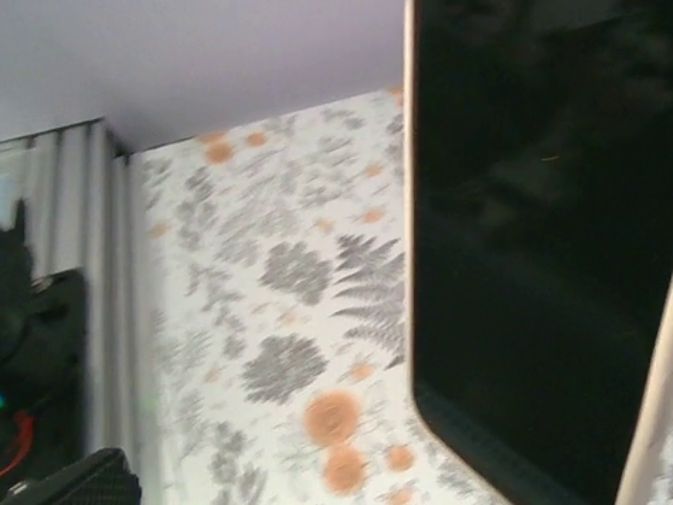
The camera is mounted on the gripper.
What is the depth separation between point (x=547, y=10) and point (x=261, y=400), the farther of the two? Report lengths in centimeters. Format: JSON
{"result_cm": 35.3}
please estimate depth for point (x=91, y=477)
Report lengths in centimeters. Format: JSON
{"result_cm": 8.9}
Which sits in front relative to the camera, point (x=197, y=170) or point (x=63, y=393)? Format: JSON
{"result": "point (x=63, y=393)"}
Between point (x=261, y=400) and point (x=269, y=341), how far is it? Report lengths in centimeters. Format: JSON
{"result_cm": 5.1}
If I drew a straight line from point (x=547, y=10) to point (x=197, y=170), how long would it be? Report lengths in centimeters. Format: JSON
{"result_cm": 55.4}
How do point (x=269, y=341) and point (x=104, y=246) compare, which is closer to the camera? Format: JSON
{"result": "point (x=269, y=341)"}
